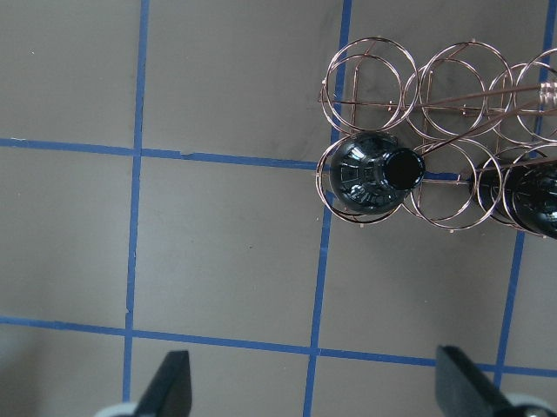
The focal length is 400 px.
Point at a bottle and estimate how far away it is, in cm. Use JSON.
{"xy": [374, 173], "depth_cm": 26.4}
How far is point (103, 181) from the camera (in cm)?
50.8
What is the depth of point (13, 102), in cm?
50.3
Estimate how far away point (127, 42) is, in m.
0.487
